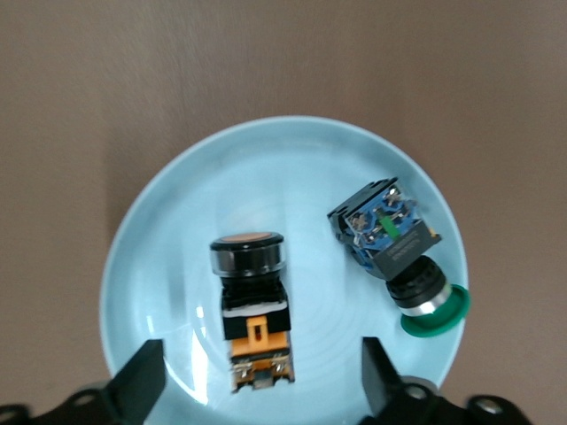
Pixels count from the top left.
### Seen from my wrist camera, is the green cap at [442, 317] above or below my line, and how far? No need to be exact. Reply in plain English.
A correction of 1cm up.

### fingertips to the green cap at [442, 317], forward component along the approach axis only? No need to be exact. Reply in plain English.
That'd be 1cm.

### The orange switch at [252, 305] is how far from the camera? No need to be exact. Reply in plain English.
It's roughly 15cm from the lens.

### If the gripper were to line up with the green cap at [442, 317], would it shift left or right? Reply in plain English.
Pretty sure it's right.

